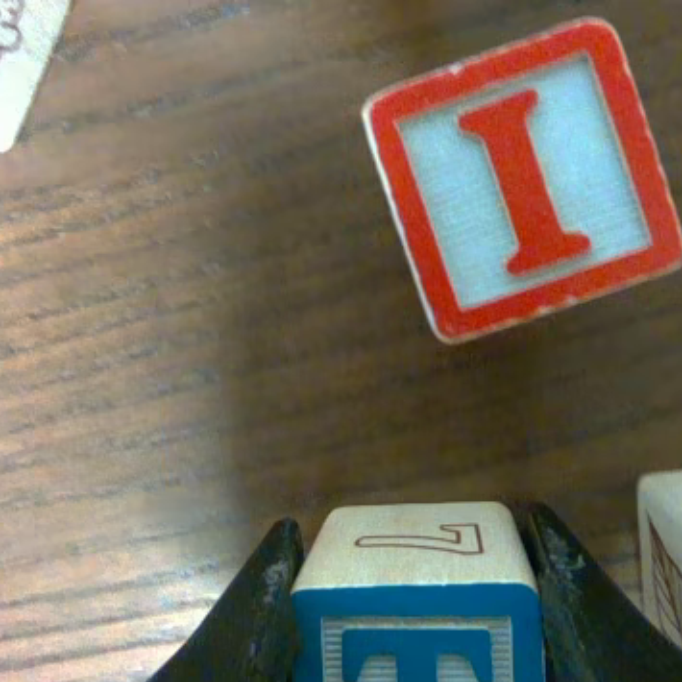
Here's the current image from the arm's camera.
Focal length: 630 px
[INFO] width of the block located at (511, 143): 3 cm
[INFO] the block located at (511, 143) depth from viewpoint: 7 cm
